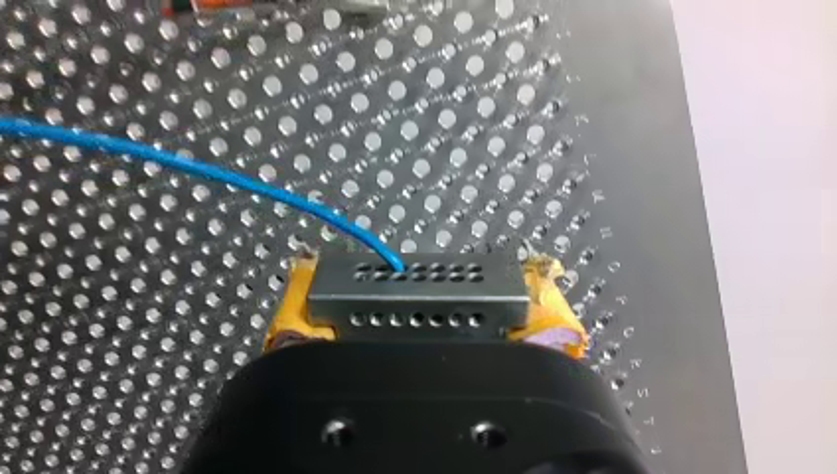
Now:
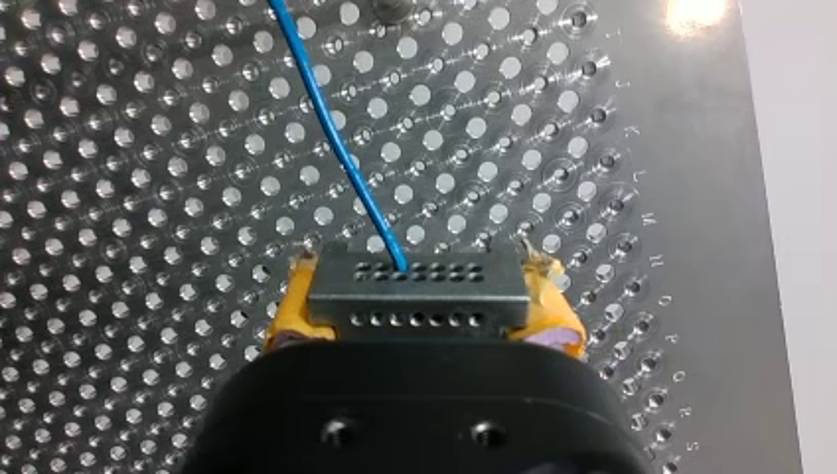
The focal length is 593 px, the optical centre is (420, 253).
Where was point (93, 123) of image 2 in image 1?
[107, 119]
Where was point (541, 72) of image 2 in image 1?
[502, 68]
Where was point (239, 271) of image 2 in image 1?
[243, 248]
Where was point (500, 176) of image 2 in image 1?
[469, 161]
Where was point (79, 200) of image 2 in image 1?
[98, 189]
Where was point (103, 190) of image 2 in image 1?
[119, 179]
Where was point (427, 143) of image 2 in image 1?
[404, 132]
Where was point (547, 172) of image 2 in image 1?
[510, 156]
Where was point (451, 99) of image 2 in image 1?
[424, 94]
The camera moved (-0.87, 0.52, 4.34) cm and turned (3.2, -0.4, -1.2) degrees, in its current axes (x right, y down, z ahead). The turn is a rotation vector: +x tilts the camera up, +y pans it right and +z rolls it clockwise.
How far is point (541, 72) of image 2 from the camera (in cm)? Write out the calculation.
Match in image 1: (502, 68)
Lens distortion: small
Corrected for the turn = (502, 68) rotated by (-3.2, 0.4, 1.2) degrees = (508, 105)
Parallax in x = 508 - 541 = -33 px
Pixels from centre = 508 - 420 = 88 px
Depth = (focal length * move right - pixels from centre * move ahead) / parallax = (593 * (-0.87) - 88 * 4.34) / (-33) = (-515.91 - 381.92) / (-33) = -897.83 / (-33) = 27.2 cm
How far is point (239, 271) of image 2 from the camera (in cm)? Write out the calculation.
Match in image 1: (243, 248)
Lens distortion: small
Corrected for the turn = (243, 248) rotated by (-3.2, 0.4, 1.2) degrees = (247, 277)
Parallax in x = 247 - 239 = 8 px, too small to triangulate
Depth by eye ≈ 32.0 cm
